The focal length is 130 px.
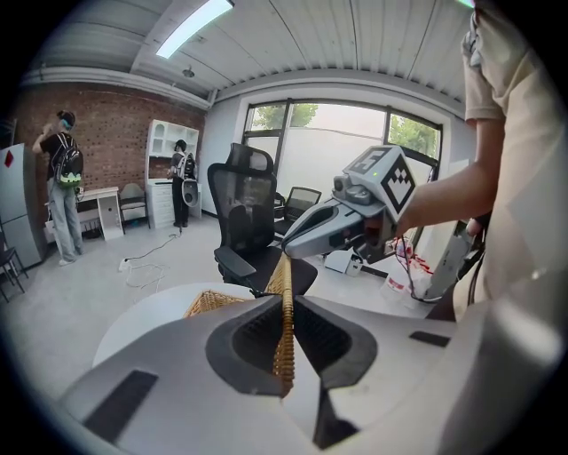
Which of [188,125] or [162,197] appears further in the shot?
[188,125]

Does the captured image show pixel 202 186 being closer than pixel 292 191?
No

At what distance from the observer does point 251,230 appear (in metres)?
0.94

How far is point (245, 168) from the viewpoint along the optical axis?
81.0cm

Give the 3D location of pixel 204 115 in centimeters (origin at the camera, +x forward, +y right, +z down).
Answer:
(232.1, -191.9, -267.6)

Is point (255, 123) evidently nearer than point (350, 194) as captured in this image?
No

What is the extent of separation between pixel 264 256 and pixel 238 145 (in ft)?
2.60

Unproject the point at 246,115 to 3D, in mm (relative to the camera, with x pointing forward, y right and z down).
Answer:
(2244, -817, -2378)

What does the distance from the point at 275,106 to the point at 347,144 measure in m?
1.59

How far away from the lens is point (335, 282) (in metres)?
1.54

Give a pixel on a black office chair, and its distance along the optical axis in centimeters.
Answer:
(243,222), 87.2 centimeters

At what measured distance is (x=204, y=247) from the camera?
1747mm

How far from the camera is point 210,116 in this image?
7.576ft

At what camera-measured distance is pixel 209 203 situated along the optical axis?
9.516 feet

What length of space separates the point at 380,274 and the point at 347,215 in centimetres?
225.7

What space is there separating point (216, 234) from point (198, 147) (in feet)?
7.33

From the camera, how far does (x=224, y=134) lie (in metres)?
2.29

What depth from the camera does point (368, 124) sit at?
1.56 meters
